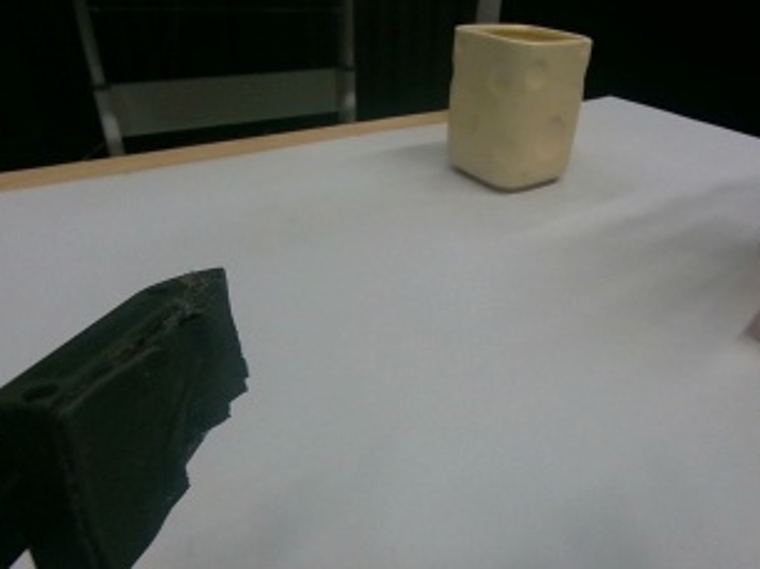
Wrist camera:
**3 inches of clearance, enough for the cup?**
Nope.

